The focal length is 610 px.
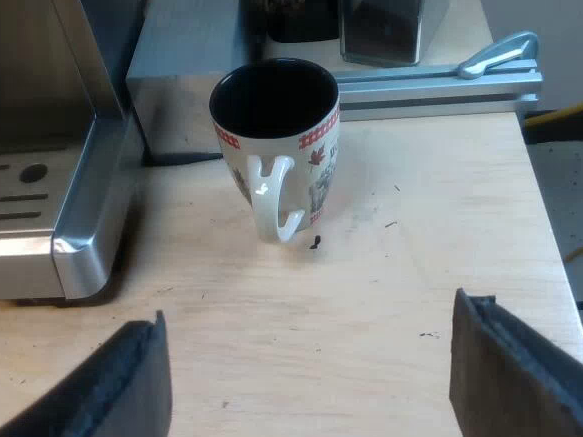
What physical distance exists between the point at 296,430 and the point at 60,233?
0.618 ft

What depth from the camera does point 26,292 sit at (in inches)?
15.66

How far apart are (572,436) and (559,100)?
156.0 centimetres

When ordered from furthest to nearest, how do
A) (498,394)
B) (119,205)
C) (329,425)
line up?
(119,205) → (329,425) → (498,394)

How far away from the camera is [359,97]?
510mm

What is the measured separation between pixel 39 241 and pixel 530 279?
311 mm

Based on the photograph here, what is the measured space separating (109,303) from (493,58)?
0.35 metres

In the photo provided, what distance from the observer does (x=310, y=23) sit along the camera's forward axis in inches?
23.34

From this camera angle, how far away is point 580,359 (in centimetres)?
35.3

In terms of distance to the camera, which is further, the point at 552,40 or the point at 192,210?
the point at 552,40

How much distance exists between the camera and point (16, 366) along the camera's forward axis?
1.283 feet

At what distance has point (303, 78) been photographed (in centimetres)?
41.0

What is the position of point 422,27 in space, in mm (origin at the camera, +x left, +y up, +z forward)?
(-116, 169, 545)

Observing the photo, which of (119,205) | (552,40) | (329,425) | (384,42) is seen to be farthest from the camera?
(552,40)

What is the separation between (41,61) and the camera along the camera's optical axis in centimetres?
43.2

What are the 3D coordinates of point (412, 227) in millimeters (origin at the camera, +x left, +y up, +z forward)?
(-87, -6, 437)

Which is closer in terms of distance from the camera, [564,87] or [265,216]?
[265,216]

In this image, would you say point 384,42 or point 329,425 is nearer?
point 329,425

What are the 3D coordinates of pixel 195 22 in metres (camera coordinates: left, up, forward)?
(0.077, 0.158, 0.499)

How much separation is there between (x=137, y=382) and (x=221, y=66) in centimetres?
38.6

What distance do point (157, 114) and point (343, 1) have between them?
0.20 metres

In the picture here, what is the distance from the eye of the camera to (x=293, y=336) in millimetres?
385

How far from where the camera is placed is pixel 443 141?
495mm
